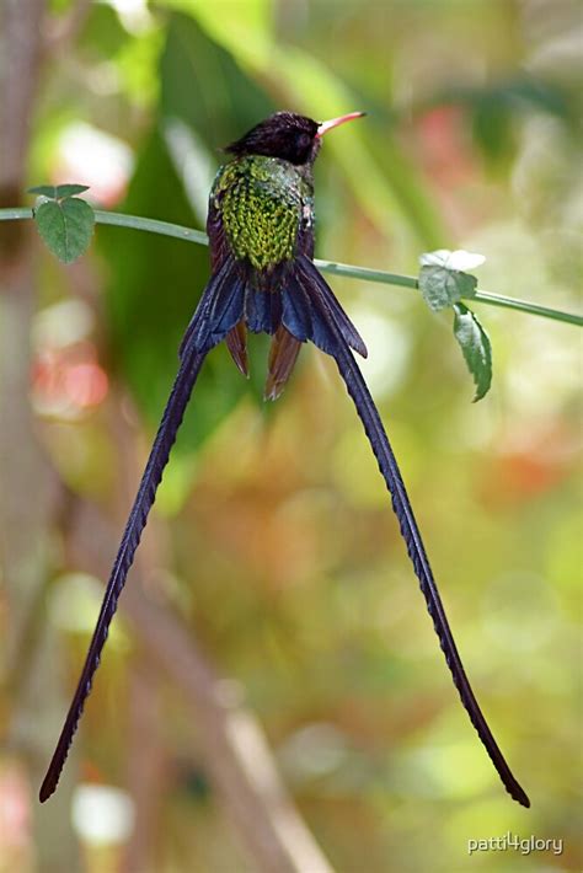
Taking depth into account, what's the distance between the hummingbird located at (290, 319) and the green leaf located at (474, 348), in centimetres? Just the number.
5.2
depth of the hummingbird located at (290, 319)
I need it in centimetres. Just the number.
44.7
